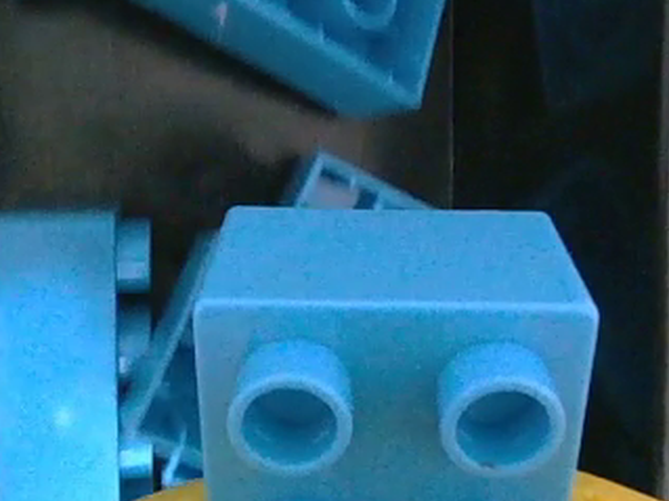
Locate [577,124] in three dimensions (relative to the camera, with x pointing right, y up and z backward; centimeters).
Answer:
(3.8, 2.0, -12.7)

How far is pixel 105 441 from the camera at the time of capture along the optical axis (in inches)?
5.41

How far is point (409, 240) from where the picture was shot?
0.239ft

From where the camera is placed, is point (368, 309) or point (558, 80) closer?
point (368, 309)

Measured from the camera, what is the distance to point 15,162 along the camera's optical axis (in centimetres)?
15.8

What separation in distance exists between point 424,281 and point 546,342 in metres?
0.011

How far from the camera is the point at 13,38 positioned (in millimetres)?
155

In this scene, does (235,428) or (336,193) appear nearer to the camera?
(235,428)

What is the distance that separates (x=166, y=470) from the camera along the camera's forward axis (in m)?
0.146

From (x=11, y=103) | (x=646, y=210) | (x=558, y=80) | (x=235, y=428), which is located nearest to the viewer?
(x=235, y=428)

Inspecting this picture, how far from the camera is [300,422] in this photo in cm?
6.7

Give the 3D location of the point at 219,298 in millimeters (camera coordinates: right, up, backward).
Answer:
(-9, -4, -64)

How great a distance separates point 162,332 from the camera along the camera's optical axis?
141 mm

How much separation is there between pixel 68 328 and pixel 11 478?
0.025 metres

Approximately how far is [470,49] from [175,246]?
7.1cm

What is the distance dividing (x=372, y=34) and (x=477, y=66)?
0.085ft

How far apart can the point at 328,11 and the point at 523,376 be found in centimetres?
9.4

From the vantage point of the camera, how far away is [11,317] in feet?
0.431

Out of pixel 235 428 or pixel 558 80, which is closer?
pixel 235 428

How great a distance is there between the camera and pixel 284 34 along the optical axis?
0.131 meters

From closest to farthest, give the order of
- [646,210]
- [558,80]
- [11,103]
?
[646,210] < [558,80] < [11,103]

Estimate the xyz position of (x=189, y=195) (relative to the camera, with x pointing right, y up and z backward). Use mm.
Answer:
(-28, 11, -164)
